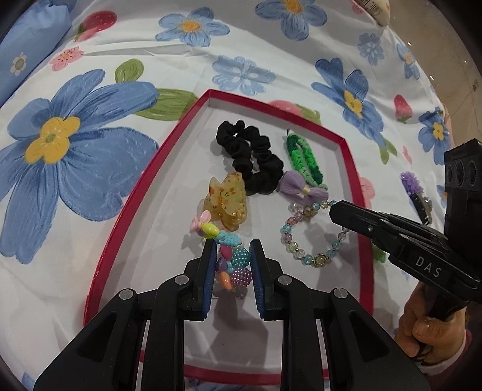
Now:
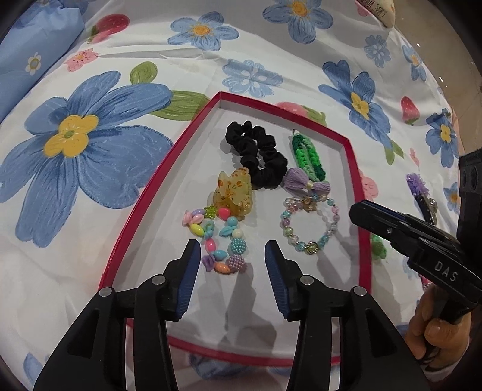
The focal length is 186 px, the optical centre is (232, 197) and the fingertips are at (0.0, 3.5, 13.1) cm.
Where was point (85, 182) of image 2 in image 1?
[65, 191]
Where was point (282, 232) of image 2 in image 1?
[285, 248]
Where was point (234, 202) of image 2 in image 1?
[227, 212]
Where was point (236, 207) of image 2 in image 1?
[229, 216]
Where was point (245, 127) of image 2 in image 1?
[237, 127]
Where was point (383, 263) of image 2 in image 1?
[384, 267]
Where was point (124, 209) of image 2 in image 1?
[107, 221]
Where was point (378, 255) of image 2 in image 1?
[378, 259]
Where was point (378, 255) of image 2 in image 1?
[378, 260]
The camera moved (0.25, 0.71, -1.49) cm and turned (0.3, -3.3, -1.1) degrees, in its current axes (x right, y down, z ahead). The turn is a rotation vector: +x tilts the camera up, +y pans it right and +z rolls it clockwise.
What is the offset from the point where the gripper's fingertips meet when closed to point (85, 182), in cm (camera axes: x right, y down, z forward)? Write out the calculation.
In image 1: (65, 191)
Lens distortion: too large to triangulate
Depth ≈ 13.9 cm
Right of the camera ≈ -14.3 cm
Down from the camera ≈ -1.5 cm
Offset = (right, down, depth) - fingertips = (-14.3, -1.5, 13.9) - (0.0, 3.5, 13.1) = (-14.3, -5.0, 0.8) cm
Is that point where the fingertips would close? no
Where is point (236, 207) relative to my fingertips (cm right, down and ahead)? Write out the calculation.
In image 1: (229, 216)
Lens distortion: small
Corrected for the turn = (229, 216) rotated by (-0.3, 3.3, 1.1) degrees = (239, 217)
Disparity in y = 217 - 207 = 10 px
Pixels from centre = 217 - 197 = 20 px
Depth = (focal length × move down - pixels from centre × move ahead) / disparity = (186 × 0.71 - 20 × (-1.49)) / 10 = (132.06 - (-29.8)) / 10 = 161.86 / 10 = 16.2 cm
Right of the camera = (x - centre x) × depth / focal length = (236 - 232) × 16.2 / 186 = 0.3 cm
Down from the camera = (y - centre y) × depth / focal length = (207 - 197) × 16.2 / 186 = 0.9 cm
Offset = (right, down, depth) - fingertips = (0.3, 0.9, 16.2) - (0.0, 3.5, 13.1) = (0.3, -2.6, 3.1) cm
Is that point where the fingertips would close? no
